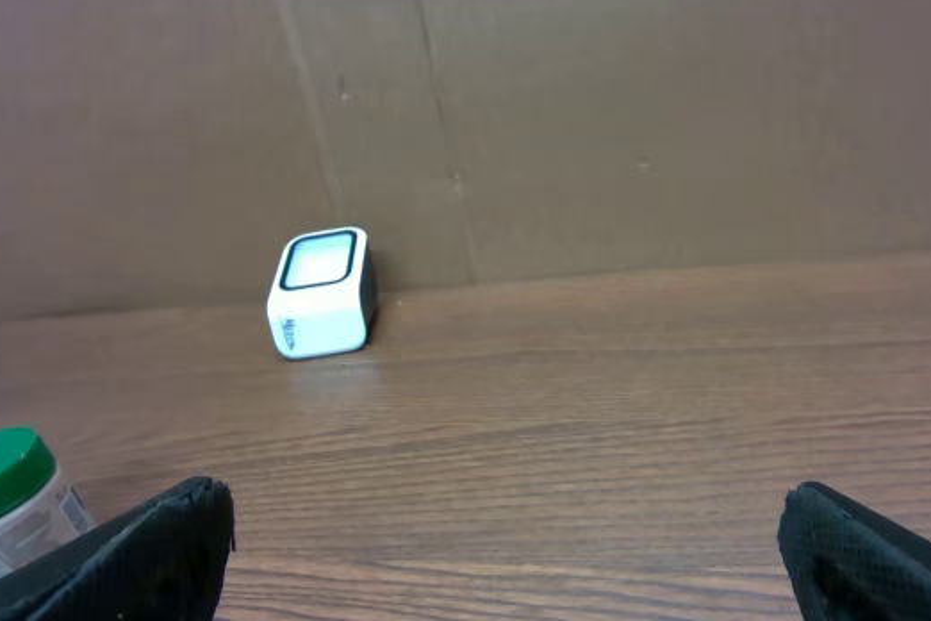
1. For alignment with the green-lidded jar, what lateral step should the arm take (millimeters)? Answer in a sentence.
I'd say 275 millimeters to the left.
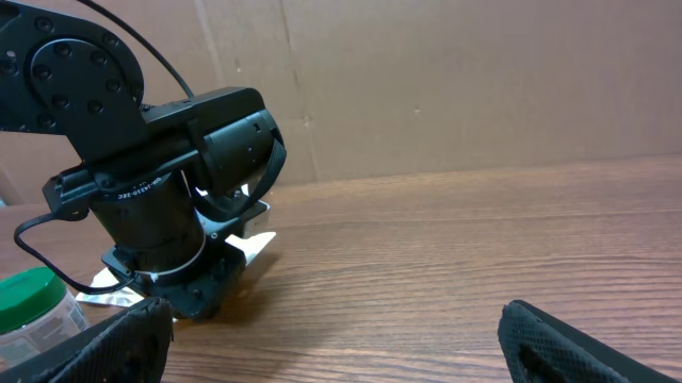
2. For alignment with the green-lidded jar, what lateral step should the arm take (millimeters)? Answer in a sentence.
I'd say 275 millimeters to the left.
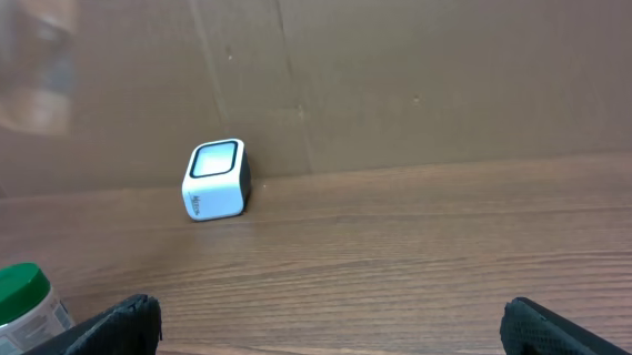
3. For alignment with the green-lidded jar, what lateral step should the arm take (millimeters)? Answer in a sentence.
I'd say 275 millimeters to the left.
